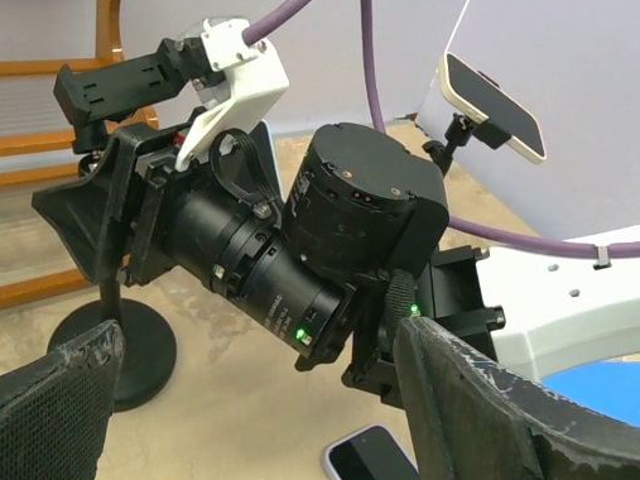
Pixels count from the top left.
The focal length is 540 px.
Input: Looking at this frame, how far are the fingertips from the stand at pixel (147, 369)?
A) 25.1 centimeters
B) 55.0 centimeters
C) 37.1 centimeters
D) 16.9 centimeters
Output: C
